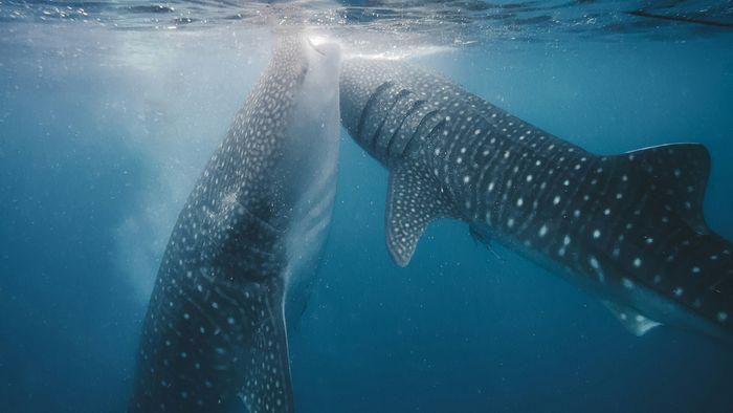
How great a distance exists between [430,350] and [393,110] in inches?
681

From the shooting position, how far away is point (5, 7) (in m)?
11.2

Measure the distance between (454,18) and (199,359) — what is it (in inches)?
536

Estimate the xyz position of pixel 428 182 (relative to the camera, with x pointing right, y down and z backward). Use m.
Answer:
(0.66, -0.25, -4.25)

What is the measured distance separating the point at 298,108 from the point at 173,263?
1843 millimetres

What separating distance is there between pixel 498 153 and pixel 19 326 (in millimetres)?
33934

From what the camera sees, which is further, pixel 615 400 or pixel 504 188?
pixel 615 400

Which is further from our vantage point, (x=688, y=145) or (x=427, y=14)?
(x=427, y=14)

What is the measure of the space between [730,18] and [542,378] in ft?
50.3

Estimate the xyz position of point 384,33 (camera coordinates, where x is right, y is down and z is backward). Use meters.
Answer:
(0.69, -6.55, -15.16)

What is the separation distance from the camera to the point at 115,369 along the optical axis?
67.7 ft

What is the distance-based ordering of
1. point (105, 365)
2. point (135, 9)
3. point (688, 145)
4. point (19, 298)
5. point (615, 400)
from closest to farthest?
point (688, 145) < point (135, 9) < point (615, 400) < point (105, 365) < point (19, 298)

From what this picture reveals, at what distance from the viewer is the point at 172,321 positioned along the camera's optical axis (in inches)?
141

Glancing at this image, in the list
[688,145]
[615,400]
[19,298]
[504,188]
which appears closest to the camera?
[688,145]

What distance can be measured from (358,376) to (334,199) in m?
16.3

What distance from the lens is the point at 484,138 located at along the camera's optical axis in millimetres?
3838

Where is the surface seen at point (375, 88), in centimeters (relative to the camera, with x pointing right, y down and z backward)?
(11, -143, -487)

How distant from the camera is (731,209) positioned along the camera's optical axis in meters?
32.3

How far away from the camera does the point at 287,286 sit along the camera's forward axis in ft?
12.3

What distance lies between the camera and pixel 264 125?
332 centimetres

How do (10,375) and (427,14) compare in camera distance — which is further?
(10,375)

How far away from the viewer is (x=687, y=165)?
2.93 metres

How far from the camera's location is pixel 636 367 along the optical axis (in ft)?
53.5
